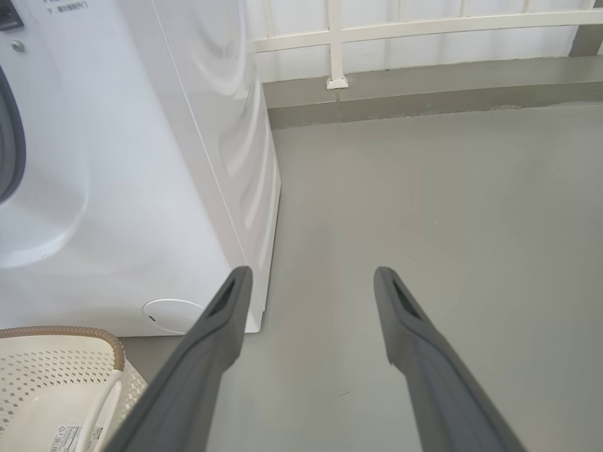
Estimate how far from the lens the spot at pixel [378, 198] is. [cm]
Estimated at 77.0 cm.
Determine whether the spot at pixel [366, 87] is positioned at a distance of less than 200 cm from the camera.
Yes
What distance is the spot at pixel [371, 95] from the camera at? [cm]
105.9 cm or so.
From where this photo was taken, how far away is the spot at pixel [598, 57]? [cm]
112.4 cm.
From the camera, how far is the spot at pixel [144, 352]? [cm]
Its depth is about 51.2 cm.
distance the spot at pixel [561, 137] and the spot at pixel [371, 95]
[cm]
I get 57.0 cm.
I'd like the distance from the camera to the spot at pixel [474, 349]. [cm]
The camera is 46.1 cm from the spot at pixel [474, 349].
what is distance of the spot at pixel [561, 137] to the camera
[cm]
The camera is 87.4 cm from the spot at pixel [561, 137].
